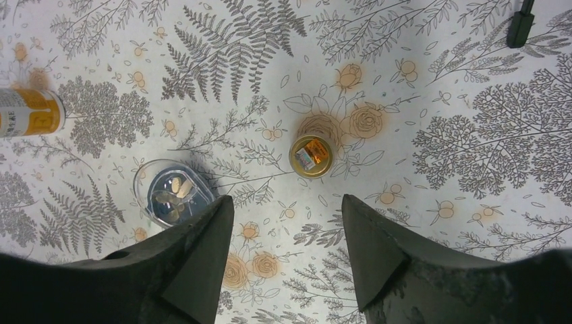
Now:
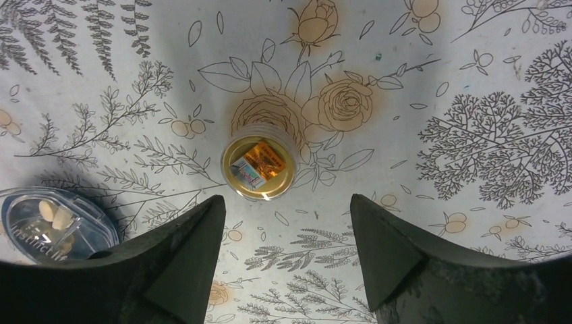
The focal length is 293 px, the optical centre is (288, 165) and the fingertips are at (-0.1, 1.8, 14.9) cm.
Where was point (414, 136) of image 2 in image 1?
[409, 142]
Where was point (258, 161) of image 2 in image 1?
[312, 150]
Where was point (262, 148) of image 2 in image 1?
[315, 142]
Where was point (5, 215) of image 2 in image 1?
[152, 186]
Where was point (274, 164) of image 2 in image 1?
[321, 153]
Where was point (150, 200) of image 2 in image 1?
[238, 183]
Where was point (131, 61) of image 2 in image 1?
[248, 95]
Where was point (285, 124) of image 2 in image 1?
[329, 133]
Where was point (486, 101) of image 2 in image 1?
[452, 120]
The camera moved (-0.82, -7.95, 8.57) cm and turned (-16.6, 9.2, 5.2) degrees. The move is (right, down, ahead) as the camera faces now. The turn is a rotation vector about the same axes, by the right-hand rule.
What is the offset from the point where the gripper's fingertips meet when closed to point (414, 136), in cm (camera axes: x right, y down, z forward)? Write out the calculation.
Match in image 1: (409, 142)
Lens distortion: small
With the camera's turn undone = (409, 142) rotated by (16.6, -9.2, -5.2) degrees = (357, 46)
Shift in y = 46 - 136 = -90 px
Pixels from centre = 46 - 165 = -119 px
Depth = (focal length × move down - pixels from centre × move ahead) / shift = (293 × (-7.95) - (-119) × 8.57) / (-90) = (-2329.35 - (-1019.83)) / (-90) = -1309.52 / (-90) = 14.6 cm
Right of the camera = (x - centre x) × depth / focal length = (414 - 288) × 14.6 / 293 = 6.3 cm
Down from the camera = (y - centre y) × depth / focal length = (136 - 165) × 14.6 / 293 = -1.4 cm
From the fingertips = (right, down, depth) - fingertips = (6.3, -1.4, 14.6) - (-0.1, 1.8, 14.9) = (6.4, -3.2, -0.3) cm
Between the fingers? no
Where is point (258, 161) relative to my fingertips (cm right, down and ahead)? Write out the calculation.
Match in image 1: (312, 150)
Lens distortion: small
With the camera's turn undone = (312, 150) rotated by (16.6, -9.2, -5.2) degrees = (259, 61)
Shift in y = 61 - 161 = -100 px
Pixels from centre = 61 - 165 = -104 px
Depth = (focal length × move down - pixels from centre × move ahead) / shift = (293 × (-7.95) - (-104) × 8.57) / (-100) = (-2329.35 - (-891.28)) / (-100) = -1438.07 / (-100) = 14.4 cm
Right of the camera = (x - centre x) × depth / focal length = (258 - 288) × 14.4 / 293 = -1.5 cm
Down from the camera = (y - centre y) × depth / focal length = (161 - 165) × 14.4 / 293 = -0.2 cm
From the fingertips = (right, down, depth) - fingertips = (-1.5, -0.2, 14.4) - (-0.1, 1.8, 14.9) = (-1.4, -2.0, -0.5) cm
Between the fingers? maybe
